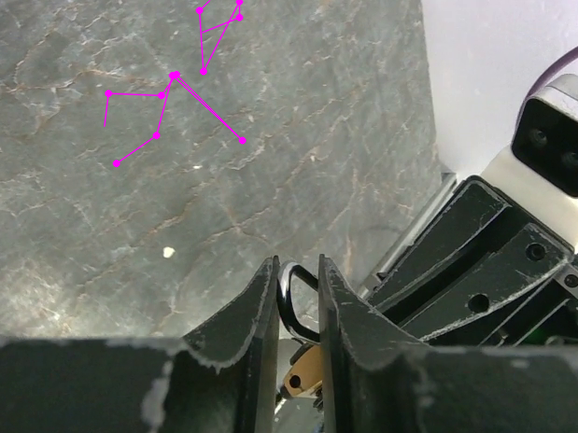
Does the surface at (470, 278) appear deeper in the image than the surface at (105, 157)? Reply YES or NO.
NO.

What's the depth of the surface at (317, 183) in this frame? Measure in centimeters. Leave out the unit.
35.4

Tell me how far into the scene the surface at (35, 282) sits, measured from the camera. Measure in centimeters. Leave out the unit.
18.7

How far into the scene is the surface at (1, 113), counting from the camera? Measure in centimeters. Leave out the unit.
17.4

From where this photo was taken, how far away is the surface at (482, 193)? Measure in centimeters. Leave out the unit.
19.3

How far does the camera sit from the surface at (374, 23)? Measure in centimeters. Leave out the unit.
42.4

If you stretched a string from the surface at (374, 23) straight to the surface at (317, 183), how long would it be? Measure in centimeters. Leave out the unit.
20.0

